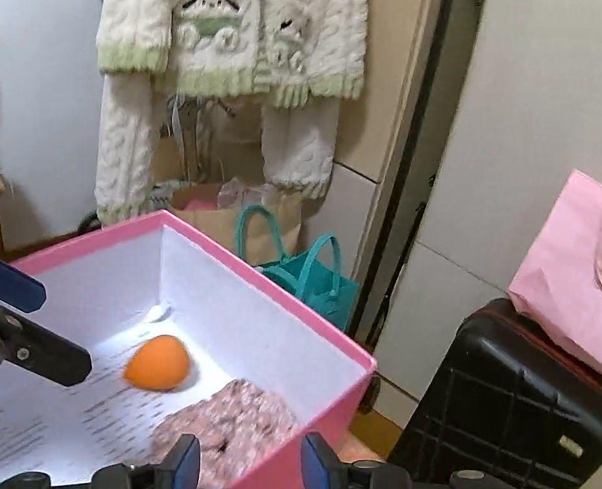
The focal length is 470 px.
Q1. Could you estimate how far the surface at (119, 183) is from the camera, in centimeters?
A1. 89.9 centimeters

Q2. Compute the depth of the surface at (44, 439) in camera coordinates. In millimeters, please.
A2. 273 millimeters

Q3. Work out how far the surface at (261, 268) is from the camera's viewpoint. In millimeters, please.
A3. 1096 millimeters

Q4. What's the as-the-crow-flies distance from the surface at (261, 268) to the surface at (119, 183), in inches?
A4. 15.1 inches

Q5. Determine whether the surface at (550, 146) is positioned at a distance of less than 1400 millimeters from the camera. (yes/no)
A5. Yes

